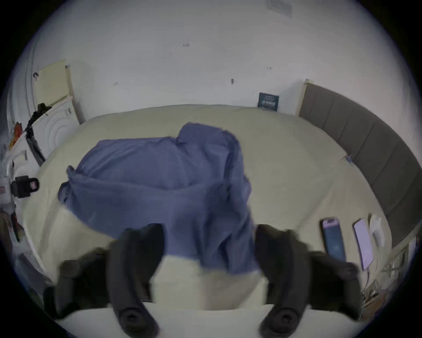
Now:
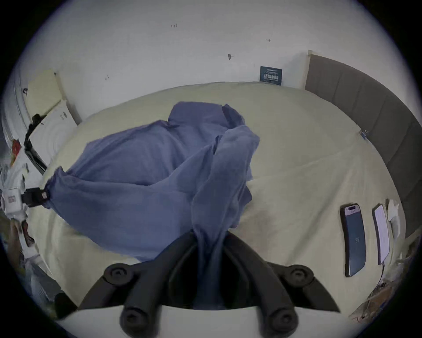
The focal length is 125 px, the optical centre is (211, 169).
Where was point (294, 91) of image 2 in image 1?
[288, 118]
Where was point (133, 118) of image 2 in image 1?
[140, 129]
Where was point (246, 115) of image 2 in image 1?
[243, 138]
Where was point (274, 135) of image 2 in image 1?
[266, 159]
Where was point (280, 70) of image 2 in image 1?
[277, 96]
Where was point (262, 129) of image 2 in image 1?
[257, 154]
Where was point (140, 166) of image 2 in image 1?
[152, 176]
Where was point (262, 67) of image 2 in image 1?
[260, 93]
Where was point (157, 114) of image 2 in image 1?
[164, 129]
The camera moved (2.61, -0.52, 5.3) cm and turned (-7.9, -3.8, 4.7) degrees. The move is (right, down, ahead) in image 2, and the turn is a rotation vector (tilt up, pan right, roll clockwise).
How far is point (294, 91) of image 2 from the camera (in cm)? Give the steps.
Match in image 1: (288, 118)
Lens distortion: too large to triangulate
Depth by eye ≈ 55.3 cm
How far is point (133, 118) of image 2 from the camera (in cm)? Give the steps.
Match in image 1: (140, 129)
Lens distortion: too large to triangulate
Depth by eye ≈ 45.2 cm
